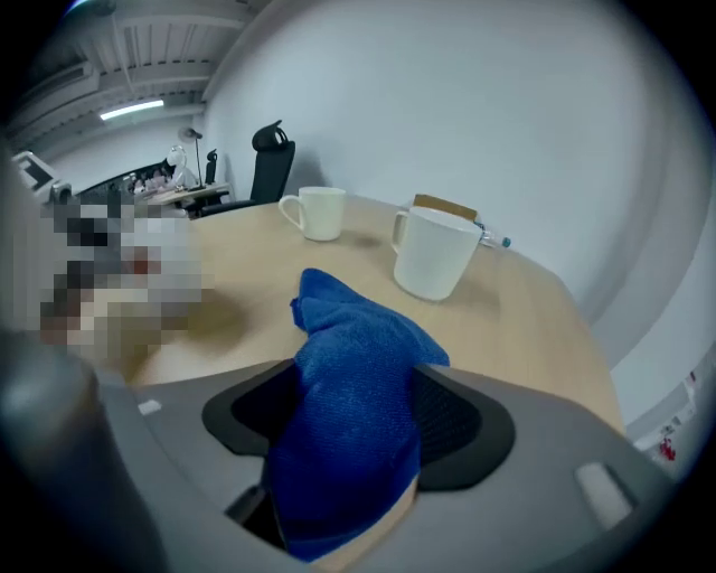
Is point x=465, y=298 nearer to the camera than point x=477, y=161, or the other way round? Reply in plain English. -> Point x=465, y=298, I think.
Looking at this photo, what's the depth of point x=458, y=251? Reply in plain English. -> Somewhere near 156 mm.
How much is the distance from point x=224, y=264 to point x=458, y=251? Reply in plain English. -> They're about 304 mm apart.
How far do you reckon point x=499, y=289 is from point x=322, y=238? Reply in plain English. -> It comes to 325 mm.
